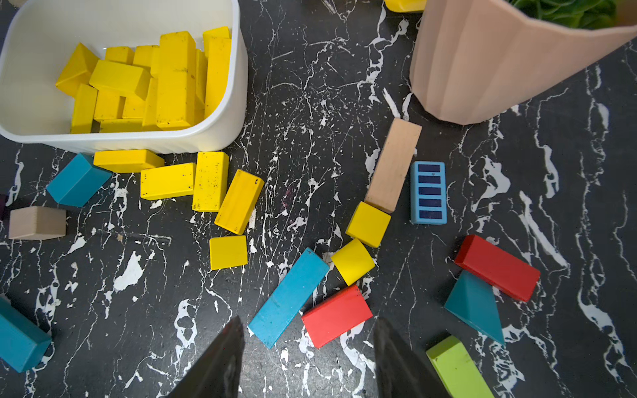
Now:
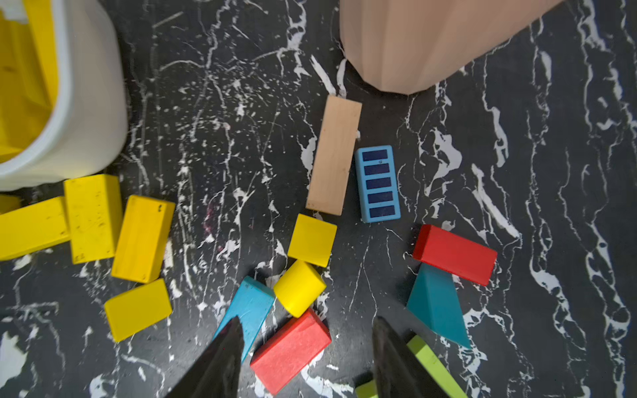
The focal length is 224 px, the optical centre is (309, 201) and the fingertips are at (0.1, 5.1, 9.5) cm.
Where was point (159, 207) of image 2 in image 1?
[256, 180]
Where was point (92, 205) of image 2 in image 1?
[212, 171]
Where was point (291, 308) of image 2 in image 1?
[345, 275]
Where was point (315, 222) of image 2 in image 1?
[373, 209]
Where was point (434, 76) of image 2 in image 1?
[488, 110]
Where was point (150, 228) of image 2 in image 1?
[247, 194]
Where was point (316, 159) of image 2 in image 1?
[378, 165]
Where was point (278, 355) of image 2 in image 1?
[324, 317]
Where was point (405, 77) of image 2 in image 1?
[461, 111]
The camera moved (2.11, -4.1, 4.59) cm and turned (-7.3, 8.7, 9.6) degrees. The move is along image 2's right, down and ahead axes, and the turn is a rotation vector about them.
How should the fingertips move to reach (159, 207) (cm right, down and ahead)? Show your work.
Match in image 1: (256, 180)
Lens distortion: small
With the camera's turn undone = (256, 180) rotated by (7.3, -8.7, -9.6) degrees = (212, 162)
Disparity in x = 212 − 159 = 53 px
Pixels from centre = 212 − 309 = -97 px
Depth = (focal length × move right − pixels from centre × move ahead) ÷ disparity = (224 × 2.11 − (-97) × 4.59) ÷ 53 = (472.64 − (-445.23)) ÷ 53 = 917.87 ÷ 53 = 17.3 cm
Right of the camera = (x − centre x) × depth ÷ focal length = (159 − 309) × 17.3 ÷ 224 = -11.6 cm
Down from the camera = (y − centre y) × depth ÷ focal length = (207 − 201) × 17.3 ÷ 224 = 0.5 cm
From the fingertips = (right, down, depth) − fingertips = (-11.6, 0.5, 17.3) − (0.1, 5.1, 9.5) = (-11.7, -4.6, 7.8) cm
Between the fingers? no
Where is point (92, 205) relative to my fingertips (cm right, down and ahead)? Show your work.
Match in image 1: (212, 171)
Lens distortion: small
With the camera's turn undone = (212, 171) rotated by (7.3, -8.7, -9.6) degrees = (159, 159)
Disparity in x = 159 − 92 = 67 px
Pixels from centre = 159 − 309 = -150 px
Depth = (focal length × move right − pixels from centre × move ahead) ÷ disparity = (224 × 2.11 − (-150) × 4.59) ÷ 67 = (472.64 − (-688.5)) ÷ 67 = 1161.14 ÷ 67 = 17.3 cm
Right of the camera = (x − centre x) × depth ÷ focal length = (92 − 309) × 17.3 ÷ 224 = -16.8 cm
Down from the camera = (y − centre y) × depth ÷ focal length = (205 − 201) × 17.3 ÷ 224 = 0.3 cm
From the fingertips = (right, down, depth) − fingertips = (-16.8, 0.3, 17.3) − (0.1, 5.1, 9.5) = (-16.9, -4.8, 7.8) cm
Between the fingers? no
